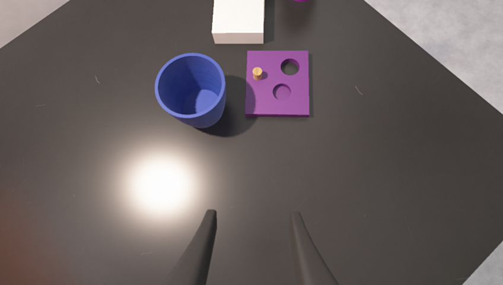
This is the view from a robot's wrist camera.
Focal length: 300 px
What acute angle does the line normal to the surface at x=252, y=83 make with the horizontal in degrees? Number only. 90
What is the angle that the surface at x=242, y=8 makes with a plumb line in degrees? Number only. 90
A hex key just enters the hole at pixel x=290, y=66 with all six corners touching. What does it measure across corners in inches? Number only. 1.1
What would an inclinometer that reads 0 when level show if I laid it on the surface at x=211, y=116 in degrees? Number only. 83
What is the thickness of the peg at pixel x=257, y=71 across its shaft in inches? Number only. 0.5
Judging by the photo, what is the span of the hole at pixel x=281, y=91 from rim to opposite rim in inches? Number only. 1.1
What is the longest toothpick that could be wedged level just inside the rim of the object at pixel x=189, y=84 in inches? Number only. 3.3
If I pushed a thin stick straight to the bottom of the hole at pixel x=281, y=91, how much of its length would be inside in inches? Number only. 0.4
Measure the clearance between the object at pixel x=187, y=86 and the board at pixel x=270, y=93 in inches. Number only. 1.2
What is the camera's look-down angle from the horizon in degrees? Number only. 74
